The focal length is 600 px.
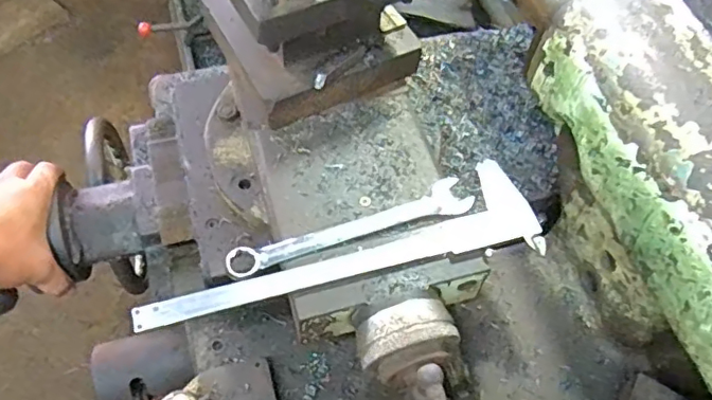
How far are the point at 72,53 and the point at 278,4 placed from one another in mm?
1778

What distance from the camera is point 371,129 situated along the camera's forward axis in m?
0.482

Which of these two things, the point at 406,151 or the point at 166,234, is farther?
the point at 166,234

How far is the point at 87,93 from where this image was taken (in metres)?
1.879

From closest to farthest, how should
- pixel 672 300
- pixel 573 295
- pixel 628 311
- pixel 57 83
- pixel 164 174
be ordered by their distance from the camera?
pixel 672 300 → pixel 628 311 → pixel 573 295 → pixel 164 174 → pixel 57 83

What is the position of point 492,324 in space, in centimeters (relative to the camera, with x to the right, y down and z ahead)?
(11.0, 10.1, 48.3)

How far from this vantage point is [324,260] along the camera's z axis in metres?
0.413

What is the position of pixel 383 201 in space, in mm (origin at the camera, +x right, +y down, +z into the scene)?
(20, 1, 447)

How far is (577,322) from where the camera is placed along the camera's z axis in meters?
0.489

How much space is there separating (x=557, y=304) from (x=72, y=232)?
42.8 cm

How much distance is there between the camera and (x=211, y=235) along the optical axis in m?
0.509

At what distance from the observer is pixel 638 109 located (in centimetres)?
37.3

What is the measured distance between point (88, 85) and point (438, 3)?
4.442 feet

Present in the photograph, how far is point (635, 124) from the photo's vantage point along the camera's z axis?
0.373m

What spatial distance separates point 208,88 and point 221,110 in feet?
0.167

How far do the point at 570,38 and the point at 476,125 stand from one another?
173mm

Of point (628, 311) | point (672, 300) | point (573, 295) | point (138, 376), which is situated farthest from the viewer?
point (138, 376)

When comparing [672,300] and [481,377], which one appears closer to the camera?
[672,300]

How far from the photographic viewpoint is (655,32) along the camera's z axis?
394mm

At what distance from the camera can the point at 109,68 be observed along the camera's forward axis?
1.892 m

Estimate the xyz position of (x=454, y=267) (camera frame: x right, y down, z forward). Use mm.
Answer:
(69, 47, 418)

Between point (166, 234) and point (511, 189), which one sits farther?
point (166, 234)

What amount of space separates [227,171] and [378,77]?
15.4cm
